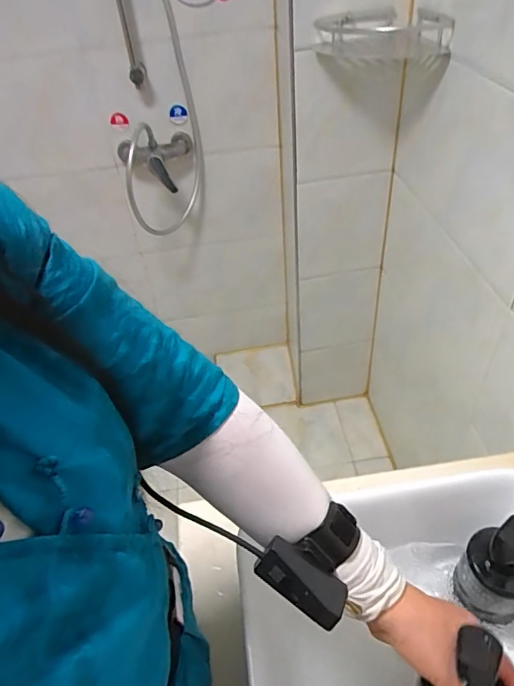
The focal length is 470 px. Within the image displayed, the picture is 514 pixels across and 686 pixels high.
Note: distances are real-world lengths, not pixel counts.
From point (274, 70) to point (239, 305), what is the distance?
2.474ft

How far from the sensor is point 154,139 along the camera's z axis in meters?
1.26

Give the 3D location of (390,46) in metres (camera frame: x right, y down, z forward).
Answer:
(0.246, -0.545, 0.868)

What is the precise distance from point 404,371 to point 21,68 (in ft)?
4.26

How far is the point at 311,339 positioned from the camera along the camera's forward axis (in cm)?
159.4

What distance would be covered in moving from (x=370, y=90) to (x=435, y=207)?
301 mm

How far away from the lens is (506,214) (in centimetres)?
77.1

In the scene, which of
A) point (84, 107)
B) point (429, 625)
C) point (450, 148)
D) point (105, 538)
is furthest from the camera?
point (84, 107)

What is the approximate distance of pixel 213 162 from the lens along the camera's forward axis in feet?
4.55

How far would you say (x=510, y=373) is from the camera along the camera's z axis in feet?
2.72

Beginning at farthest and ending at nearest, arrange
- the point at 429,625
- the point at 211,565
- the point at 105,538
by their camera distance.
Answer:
1. the point at 211,565
2. the point at 429,625
3. the point at 105,538

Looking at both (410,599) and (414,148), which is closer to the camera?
(410,599)

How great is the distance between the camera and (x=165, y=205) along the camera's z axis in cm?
143.2

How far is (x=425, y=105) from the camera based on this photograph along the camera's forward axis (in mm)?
982

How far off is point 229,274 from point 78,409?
1387 mm

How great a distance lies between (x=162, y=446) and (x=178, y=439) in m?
0.01

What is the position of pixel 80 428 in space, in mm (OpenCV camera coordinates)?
(-94, 45, 251)

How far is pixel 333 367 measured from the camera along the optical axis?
1632 mm

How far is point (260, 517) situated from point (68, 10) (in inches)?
50.19

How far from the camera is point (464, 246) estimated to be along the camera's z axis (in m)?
0.91

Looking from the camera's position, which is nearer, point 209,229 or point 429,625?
point 429,625

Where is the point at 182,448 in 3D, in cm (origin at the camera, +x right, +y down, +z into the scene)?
(-5.8, 8.3, 37.1)

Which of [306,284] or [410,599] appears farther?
[306,284]
